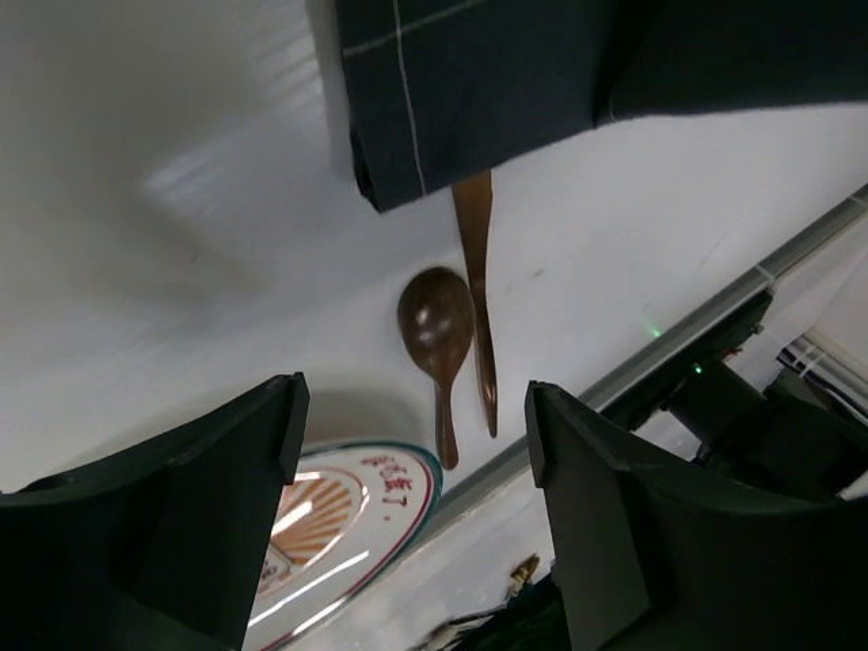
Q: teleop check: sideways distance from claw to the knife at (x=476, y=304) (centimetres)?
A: right by 2.3 cm
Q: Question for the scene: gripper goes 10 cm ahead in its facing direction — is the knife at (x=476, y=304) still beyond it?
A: no
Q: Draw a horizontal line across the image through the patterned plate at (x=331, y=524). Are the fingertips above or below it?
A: above
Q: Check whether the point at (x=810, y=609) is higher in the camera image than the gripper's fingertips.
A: no
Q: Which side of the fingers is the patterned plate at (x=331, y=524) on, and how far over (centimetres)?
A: left by 4.8 cm
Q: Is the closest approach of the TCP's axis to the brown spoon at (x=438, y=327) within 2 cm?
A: no
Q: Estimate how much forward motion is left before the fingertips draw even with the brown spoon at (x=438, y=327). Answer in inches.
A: 1.9 in
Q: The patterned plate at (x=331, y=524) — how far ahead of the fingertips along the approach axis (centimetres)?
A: 1.6 cm
